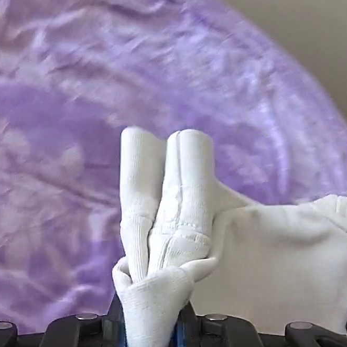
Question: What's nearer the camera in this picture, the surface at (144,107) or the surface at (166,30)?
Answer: The surface at (144,107)

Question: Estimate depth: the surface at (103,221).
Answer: 33.3 centimetres

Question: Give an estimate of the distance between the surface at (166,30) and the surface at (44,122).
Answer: 47.4 centimetres

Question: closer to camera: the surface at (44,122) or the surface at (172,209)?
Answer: The surface at (172,209)

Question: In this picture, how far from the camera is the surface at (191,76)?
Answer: 66.1 centimetres

